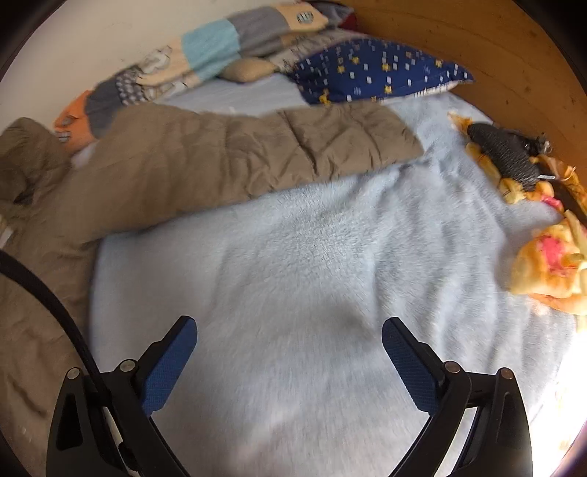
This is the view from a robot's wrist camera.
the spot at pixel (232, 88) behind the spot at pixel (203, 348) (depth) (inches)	11.8
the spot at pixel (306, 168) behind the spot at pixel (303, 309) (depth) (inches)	2.0
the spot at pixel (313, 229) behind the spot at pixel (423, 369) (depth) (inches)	4.1
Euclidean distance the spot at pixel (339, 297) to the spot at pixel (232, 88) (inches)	21.2
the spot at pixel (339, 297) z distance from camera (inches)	5.5
